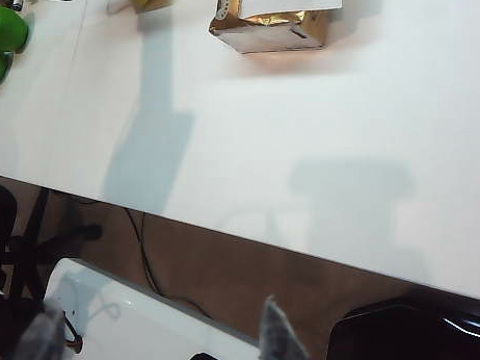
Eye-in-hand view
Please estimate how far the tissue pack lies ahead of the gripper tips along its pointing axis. It's 0.316 meters.
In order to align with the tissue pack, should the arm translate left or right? My answer: right.
